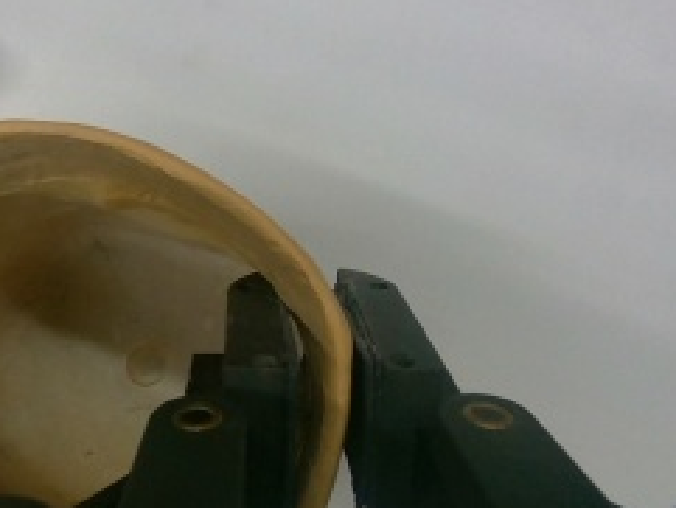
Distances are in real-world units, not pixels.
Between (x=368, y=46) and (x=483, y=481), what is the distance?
0.153 m

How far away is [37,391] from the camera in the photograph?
5.16 inches

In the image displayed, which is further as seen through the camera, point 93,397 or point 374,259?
point 374,259

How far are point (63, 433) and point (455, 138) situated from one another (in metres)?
0.132

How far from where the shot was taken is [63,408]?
0.135m

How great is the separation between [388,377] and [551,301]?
110 millimetres

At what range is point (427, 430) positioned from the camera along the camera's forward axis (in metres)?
0.074

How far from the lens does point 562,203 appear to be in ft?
0.592

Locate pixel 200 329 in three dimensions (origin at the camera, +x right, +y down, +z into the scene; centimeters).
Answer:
(-3.4, 1.9, 14.7)

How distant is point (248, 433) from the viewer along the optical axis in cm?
7.5

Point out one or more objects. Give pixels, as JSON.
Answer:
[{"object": "cup wall", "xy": [82, 161]}]

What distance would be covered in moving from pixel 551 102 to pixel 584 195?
2.9cm

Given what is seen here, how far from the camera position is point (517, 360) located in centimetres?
17.1

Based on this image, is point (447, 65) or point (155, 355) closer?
point (155, 355)

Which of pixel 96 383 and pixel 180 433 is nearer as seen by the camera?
pixel 180 433

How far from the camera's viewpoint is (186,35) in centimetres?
18.7

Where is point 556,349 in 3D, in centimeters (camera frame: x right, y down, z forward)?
(5.8, 2.6, 17.2)

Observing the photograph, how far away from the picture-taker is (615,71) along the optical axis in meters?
0.189
